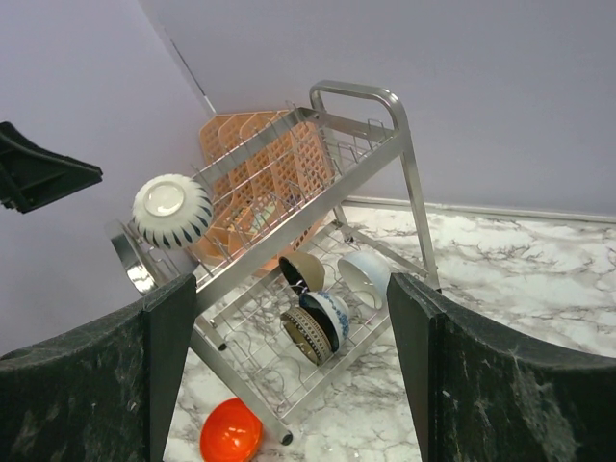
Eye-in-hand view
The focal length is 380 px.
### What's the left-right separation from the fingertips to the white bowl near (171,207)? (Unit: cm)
I'd say 17 centimetres left.

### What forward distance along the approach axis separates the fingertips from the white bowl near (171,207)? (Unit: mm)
The white bowl near (171,207) is 268 millimetres ahead.

